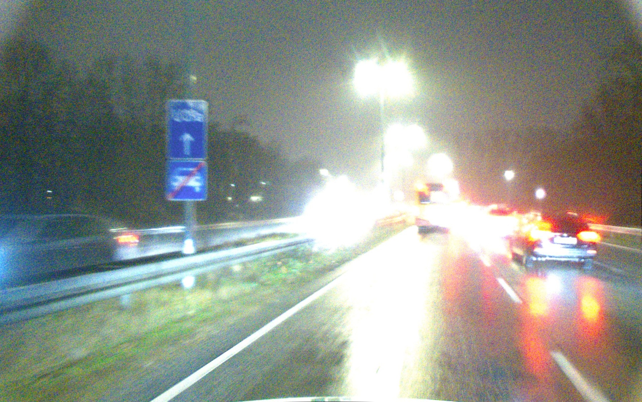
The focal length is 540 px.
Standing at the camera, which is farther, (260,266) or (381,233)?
(381,233)

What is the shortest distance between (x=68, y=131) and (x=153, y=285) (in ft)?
142

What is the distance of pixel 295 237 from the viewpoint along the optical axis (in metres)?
13.4

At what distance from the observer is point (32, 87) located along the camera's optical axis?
149 ft

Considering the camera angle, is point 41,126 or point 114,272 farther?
point 41,126

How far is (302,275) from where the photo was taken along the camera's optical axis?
11.7 m

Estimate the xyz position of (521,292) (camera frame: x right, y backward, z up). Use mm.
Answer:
(3600, -9982, -1666)

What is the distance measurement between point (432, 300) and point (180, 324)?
165 inches

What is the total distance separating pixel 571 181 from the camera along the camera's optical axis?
61.6m

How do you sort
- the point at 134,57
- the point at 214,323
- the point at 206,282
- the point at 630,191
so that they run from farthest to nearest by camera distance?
the point at 630,191
the point at 206,282
the point at 134,57
the point at 214,323

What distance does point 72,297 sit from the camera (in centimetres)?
550

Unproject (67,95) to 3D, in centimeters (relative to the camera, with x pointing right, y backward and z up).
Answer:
(-2160, -4509, 813)

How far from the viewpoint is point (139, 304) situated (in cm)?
715

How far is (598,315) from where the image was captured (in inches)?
312

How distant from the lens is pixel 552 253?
564 inches

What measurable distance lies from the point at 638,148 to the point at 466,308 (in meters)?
34.9

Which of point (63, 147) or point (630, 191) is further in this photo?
point (63, 147)

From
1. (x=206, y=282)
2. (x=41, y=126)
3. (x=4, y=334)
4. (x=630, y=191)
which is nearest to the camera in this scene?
(x=4, y=334)

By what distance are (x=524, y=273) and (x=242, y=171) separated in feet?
25.4

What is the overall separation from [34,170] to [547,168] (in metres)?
54.6

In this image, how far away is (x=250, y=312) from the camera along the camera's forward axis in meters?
7.62

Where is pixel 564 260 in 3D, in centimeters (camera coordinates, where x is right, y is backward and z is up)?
(632, -1430, -157)

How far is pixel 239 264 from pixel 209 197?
7.18 feet
